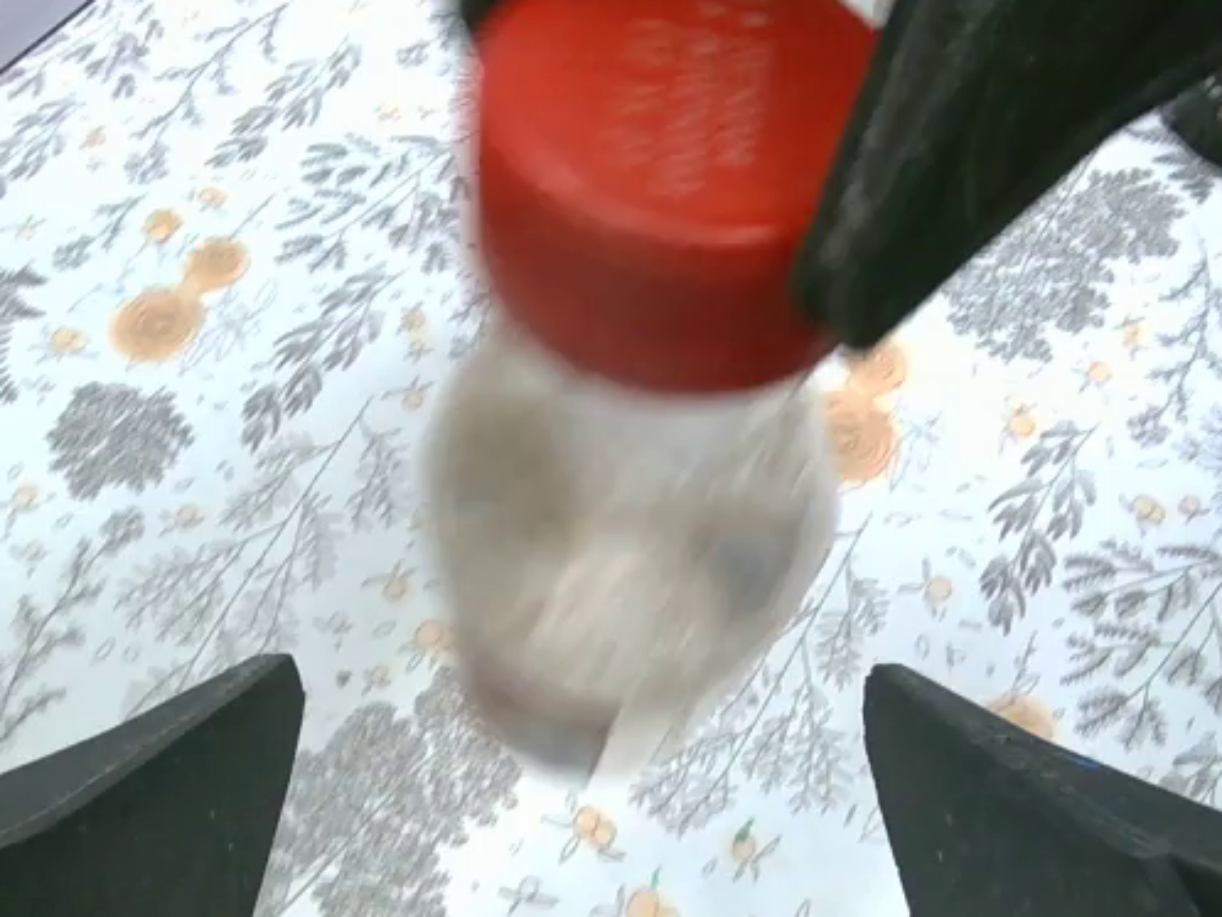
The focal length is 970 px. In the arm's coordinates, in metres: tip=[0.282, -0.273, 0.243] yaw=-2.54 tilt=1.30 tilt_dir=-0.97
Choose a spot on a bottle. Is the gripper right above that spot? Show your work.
Bottle: at (633, 478)
Spot straight below the gripper: (579, 683)
Offset right in the picture ≈ 0.007 m
Offset up in the picture ≈ 0.013 m
Picture right, in the arm's axes = (cos(yaw), sin(yaw)) = (cos(-2.54), sin(-2.54)) = (-0.824, -0.566)
Picture up, in the arm's axes = (-sin(yaw), cos(yaw)) = (0.566, -0.824)
Move = offset right * picture right + offset up * picture up = 0.007 * (-0.824, -0.566) + 0.013 * (0.566, -0.824) = (0.002, -0.015) m
Target = tip + move = (0.282, -0.273) + (0.002, -0.015) = (0.284, -0.288) m
Distance to move = sqrt(0.002^2 + (-0.015)^2) = 0.015 m
Lined up (within 0.02 m)? 0.015 < 0.02, so yes
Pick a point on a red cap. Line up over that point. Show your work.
Red cap: at (665, 109)
Spot straight below the gripper: (579, 683)
Offset right in the picture ≈ 0.007 m
Offset up in the picture ≈ 0.021 m
Picture right, in the arm's axes = (cos(yaw), sin(yaw)) = (cos(-2.54), sin(-2.54)) = (-0.824, -0.566)
Picture up, in the arm's axes = (-sin(yaw), cos(yaw)) = (0.566, -0.824)
Move = offset right * picture right + offset up * picture up = 0.007 * (-0.824, -0.566) + 0.021 * (0.566, -0.824) = (0.006, -0.021) m
Target = tip + move = (0.282, -0.273) + (0.006, -0.021) = (0.288, -0.294) m
Distance to move = sqrt(0.006^2 + (-0.021)^2) = 0.022 m
Lined up before the move (within 0.02 m)? 0.022 >= 0.02, so no
